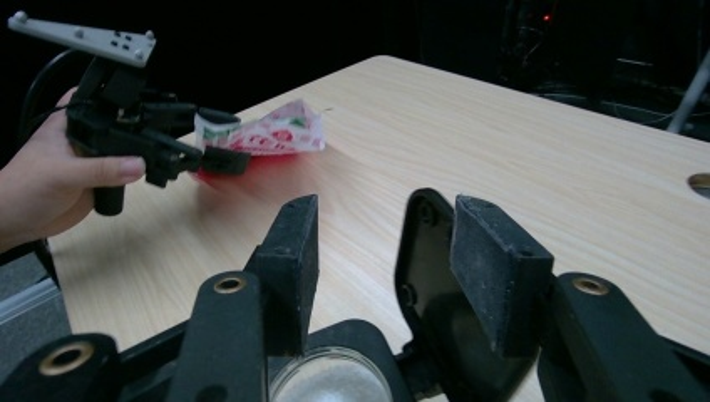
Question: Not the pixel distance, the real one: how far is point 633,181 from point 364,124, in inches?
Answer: 12.5 in.

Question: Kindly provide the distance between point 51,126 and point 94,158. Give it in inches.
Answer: 1.8 in.

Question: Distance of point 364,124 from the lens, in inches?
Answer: 20.0 in.

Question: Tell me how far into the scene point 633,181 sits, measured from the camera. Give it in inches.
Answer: 14.4 in.

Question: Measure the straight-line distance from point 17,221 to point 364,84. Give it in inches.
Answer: 19.0 in.

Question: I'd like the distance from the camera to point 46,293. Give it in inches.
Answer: 47.8 in.

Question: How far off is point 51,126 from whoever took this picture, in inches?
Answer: 11.1 in.

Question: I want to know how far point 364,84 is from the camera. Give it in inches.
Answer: 24.2 in.

